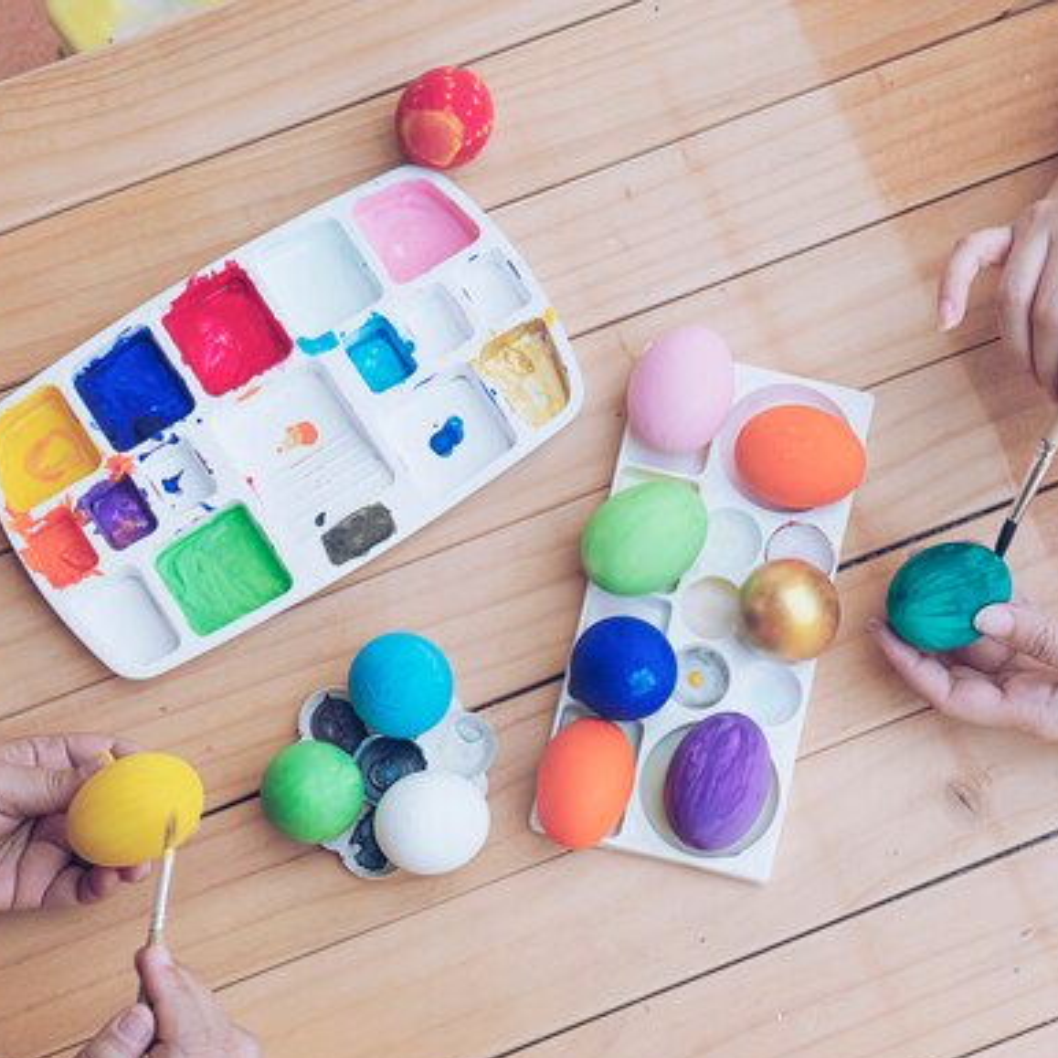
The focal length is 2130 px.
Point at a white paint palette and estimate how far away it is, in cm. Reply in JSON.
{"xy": [278, 420], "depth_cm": 89.5}
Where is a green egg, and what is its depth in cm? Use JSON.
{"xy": [645, 538], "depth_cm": 85.6}
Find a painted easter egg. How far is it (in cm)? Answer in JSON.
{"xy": [135, 809], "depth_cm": 82.3}
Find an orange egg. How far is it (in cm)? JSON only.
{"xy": [798, 456], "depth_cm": 86.8}
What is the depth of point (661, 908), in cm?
86.2
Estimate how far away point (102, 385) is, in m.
0.897
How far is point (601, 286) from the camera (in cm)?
91.2
